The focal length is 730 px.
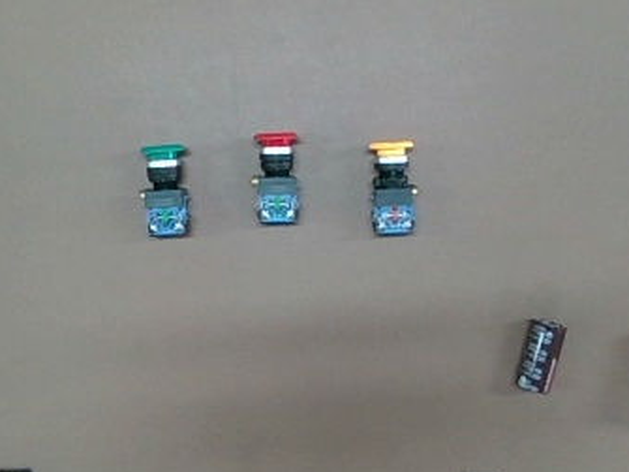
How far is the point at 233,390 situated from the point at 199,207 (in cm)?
16.9

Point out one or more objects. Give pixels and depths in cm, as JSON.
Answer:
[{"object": "buttons", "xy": [278, 204], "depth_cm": 62.6}]

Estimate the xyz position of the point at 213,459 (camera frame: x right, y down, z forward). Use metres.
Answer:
(-0.094, 0.207, 0.672)

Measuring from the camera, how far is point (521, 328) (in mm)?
665

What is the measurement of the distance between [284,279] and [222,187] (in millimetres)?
100

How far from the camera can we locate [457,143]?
65.0 centimetres

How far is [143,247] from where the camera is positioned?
65.5cm

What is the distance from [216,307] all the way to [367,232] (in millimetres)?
152

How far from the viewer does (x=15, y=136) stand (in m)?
0.646

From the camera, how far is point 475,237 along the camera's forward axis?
0.658 m

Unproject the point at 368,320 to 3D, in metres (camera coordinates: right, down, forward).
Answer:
(0.049, 0.077, 0.663)

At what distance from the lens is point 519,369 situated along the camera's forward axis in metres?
0.660

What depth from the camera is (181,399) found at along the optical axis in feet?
2.187

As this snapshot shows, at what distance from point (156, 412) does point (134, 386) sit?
0.105 ft

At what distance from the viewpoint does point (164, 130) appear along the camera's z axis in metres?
0.647
